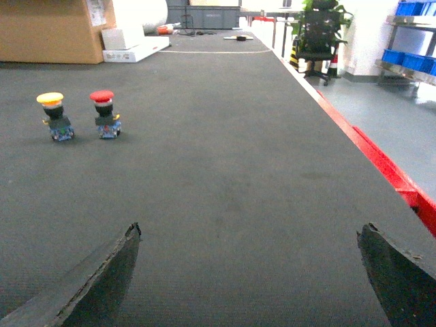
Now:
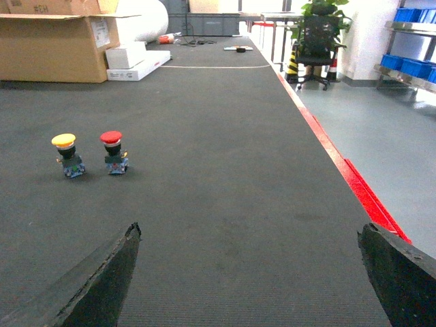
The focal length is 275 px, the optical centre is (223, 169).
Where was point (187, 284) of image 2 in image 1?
[182, 237]
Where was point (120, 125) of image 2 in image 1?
[114, 98]
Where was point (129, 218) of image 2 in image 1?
[120, 177]
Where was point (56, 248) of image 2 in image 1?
[37, 203]
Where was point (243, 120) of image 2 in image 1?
[244, 94]
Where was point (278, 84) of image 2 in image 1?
[280, 65]
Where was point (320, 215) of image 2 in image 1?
[329, 174]
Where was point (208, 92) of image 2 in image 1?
[208, 72]
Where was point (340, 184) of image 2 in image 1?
[349, 147]
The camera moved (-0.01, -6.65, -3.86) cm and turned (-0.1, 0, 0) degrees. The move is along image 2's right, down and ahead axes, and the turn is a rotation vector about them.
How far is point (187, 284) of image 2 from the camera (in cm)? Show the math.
In image 1: (182, 237)
Lens distortion: small
Corrected for the turn = (182, 237) rotated by (0.1, 0, 0) degrees = (182, 236)
Shift in y = 236 − 284 = -48 px
Pixels from centre = 236 − 169 = 67 px
Depth = (focal length × move down − pixels from centre × move ahead) / shift = (275 × (-6.65) − 67 × (-3.86)) / (-48) = (-1828.75 − (-258.62)) / (-48) = -1570.13 / (-48) = 32.7 cm
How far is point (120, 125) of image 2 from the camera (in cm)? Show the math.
In image 1: (114, 98)
Lens distortion: small
Corrected for the turn = (114, 98) rotated by (0.1, 0, 0) degrees = (114, 97)
Shift in y = 97 − 125 = -28 px
Pixels from centre = 97 − 169 = -72 px
Depth = (focal length × move down − pixels from centre × move ahead) / shift = (275 × (-6.65) − (-72) × (-3.86)) / (-28) = (-1828.75 − 277.92) / (-28) = -2106.67 / (-28) = 75.2 cm
